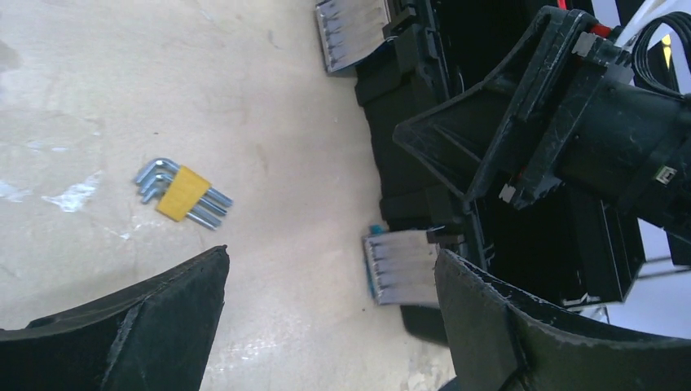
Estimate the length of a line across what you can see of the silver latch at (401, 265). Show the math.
Real size ≈ 7.0 cm
Edges: (401, 231), (401, 305)
Size in the image = 305 − 231 = 74 px
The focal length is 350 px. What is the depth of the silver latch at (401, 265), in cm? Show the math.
Depth = focal length × real size / size in the image = 350 × 7.0 / 74 = 33.1 cm
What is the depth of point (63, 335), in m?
0.06
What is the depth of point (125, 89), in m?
0.23
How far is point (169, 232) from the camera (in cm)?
23.3
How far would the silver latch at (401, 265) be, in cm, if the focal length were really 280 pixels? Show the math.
Depth = focal length × real size / size in the image = 280 × 7.0 / 74 = 26.5 cm
